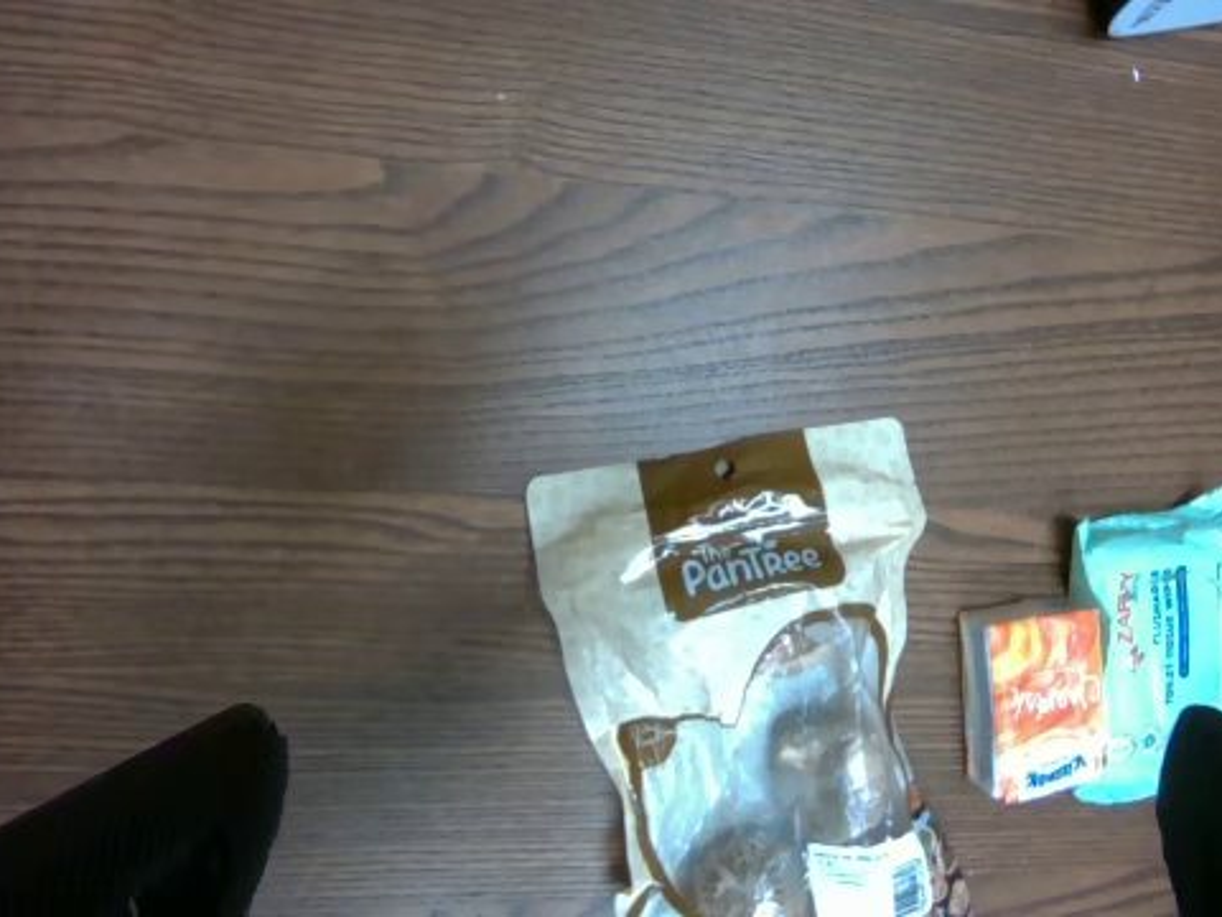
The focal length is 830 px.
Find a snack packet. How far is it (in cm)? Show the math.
Position in the image: (719, 551)
Opposite edges: (579, 709), (895, 669)
Apparent span = √((895 - 579)² + (709 - 669)²) = 319 px
Physical span ≈ 12.8 cm
Depth = focal length · physical span / apparent span = 830 · 12.8 / 319 = 33.3 cm
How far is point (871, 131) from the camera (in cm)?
33.7
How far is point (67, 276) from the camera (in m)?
0.283
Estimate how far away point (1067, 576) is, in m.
0.363
